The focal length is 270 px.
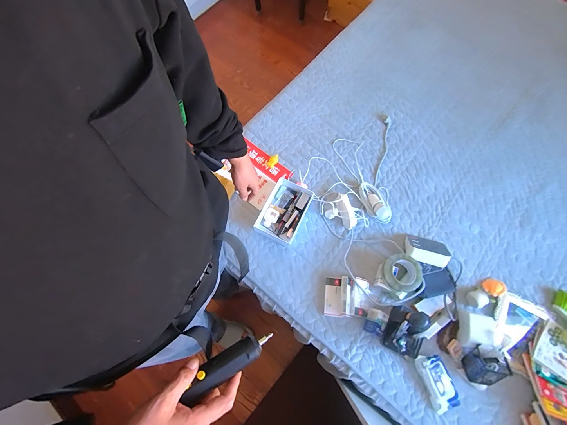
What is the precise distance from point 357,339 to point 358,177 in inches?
23.28

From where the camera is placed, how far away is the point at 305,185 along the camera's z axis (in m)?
1.05

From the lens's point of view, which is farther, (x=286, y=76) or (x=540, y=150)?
(x=286, y=76)

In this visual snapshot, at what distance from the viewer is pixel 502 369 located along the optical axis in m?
0.77

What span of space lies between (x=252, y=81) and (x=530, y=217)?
1.68 metres

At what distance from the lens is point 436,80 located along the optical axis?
3.935 ft

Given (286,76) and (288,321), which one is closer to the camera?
(288,321)

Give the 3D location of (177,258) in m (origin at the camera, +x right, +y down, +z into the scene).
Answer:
(-0.121, 0.052, 0.303)

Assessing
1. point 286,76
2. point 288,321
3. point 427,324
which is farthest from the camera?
point 286,76

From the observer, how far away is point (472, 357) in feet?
2.65

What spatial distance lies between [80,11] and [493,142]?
4.525 ft

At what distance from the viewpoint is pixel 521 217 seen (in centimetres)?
100.8

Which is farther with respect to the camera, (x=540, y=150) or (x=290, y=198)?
(x=540, y=150)

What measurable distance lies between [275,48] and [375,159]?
1233 millimetres

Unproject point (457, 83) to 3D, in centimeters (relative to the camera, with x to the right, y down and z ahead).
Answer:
(78.0, -57.8, 119.4)

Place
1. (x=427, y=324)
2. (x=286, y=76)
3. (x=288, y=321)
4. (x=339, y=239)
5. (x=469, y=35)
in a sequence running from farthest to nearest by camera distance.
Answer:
(x=286, y=76) → (x=469, y=35) → (x=339, y=239) → (x=288, y=321) → (x=427, y=324)

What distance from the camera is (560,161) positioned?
1086mm

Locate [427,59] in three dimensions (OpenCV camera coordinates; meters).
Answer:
(0.653, -0.694, 1.209)

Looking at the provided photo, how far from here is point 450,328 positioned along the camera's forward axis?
0.87 meters

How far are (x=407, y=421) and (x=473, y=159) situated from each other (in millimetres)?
981

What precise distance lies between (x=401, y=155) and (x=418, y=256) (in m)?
0.43

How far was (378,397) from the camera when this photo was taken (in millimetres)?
804

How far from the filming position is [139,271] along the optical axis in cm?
25.8
